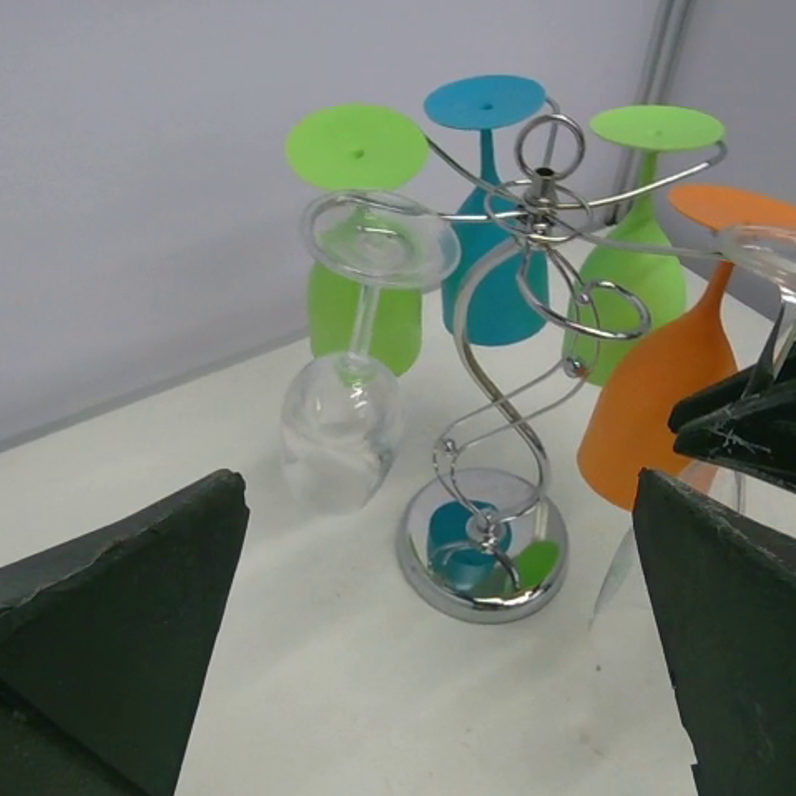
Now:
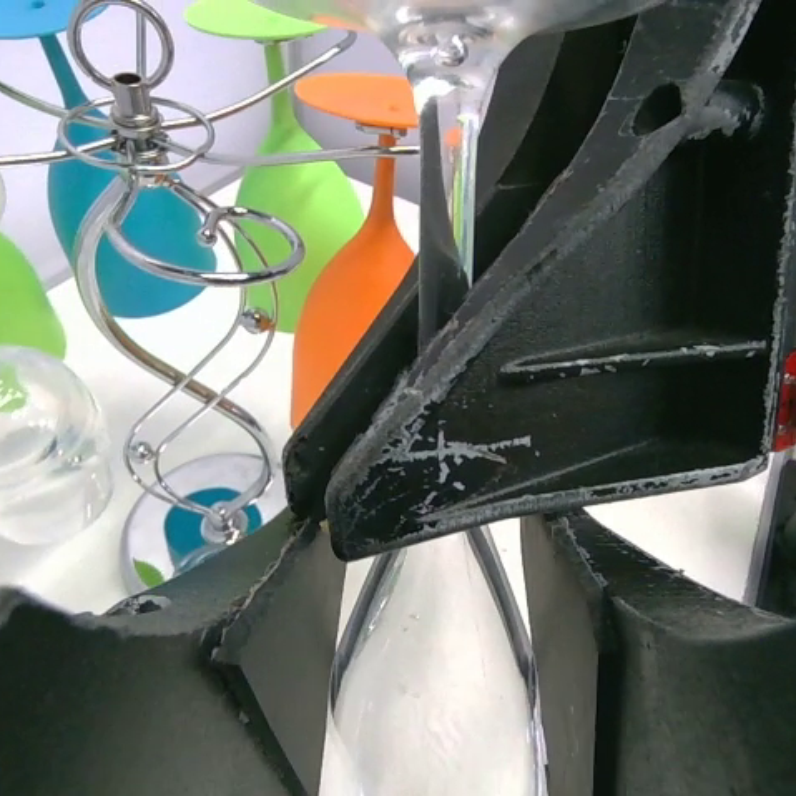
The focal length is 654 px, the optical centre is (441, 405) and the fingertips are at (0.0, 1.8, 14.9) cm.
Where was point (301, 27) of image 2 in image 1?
[680, 144]
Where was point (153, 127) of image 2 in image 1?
[550, 207]
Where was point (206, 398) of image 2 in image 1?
[513, 418]
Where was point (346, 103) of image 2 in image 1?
[707, 213]
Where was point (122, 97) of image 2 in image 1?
[536, 183]
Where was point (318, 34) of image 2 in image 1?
[691, 150]
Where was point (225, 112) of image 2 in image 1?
[602, 202]
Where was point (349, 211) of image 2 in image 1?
[675, 298]
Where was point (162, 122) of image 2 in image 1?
[557, 204]
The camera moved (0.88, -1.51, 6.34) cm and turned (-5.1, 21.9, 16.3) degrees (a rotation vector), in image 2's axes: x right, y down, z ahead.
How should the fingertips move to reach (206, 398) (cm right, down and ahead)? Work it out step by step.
Same point in image 1: (513, 418)
Lens distortion: small
Corrected for the turn = (513, 418) rotated by (5.1, -21.9, -16.3) degrees = (254, 374)
Disparity in x = 254 - 206 = 48 px
Pixels from centre = 254 - 441 = -187 px
Depth = (focal length * move right - pixels from centre * move ahead) / disparity = (654 * 0.88 - (-187) * 6.34) / 48 = (575.52 - (-1185.58)) / 48 = 1761.1 / 48 = 36.7 cm
Right of the camera = (x - centre x) * depth / focal length = (206 - 441) * 36.7 / 654 = -13.2 cm
Down from the camera = (y - centre y) * depth / focal length = (398 - 405) * 36.7 / 654 = -0.4 cm
Offset = (right, down, depth) - fingertips = (-13.2, -0.4, 36.7) - (0.0, 1.8, 14.9) = (-13.2, -2.2, 21.8) cm
Between the fingers? no
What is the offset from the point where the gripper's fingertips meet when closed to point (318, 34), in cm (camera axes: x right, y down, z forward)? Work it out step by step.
Same point in image 1: (691, 150)
Lens distortion: small
Corrected for the turn = (691, 150) rotated by (5.1, -21.9, -16.3) degrees = (350, 70)
Disparity in y = 70 - 34 = 36 px
Pixels from centre = 70 - 405 = -335 px
Depth = (focal length * move down - pixels from centre * move ahead) / disparity = (654 * (-1.51) - (-335) * 6.34) / 36 = (-987.54 - (-2123.9)) / 36 = 1136.36 / 36 = 31.6 cm
Right of the camera ~ -6.0 cm
Down from the camera ~ -18.2 cm
Offset = (right, down, depth) - fingertips = (-6.0, -18.2, 31.6) - (0.0, 1.8, 14.9) = (-6.0, -20.0, 16.7) cm
Between the fingers? no
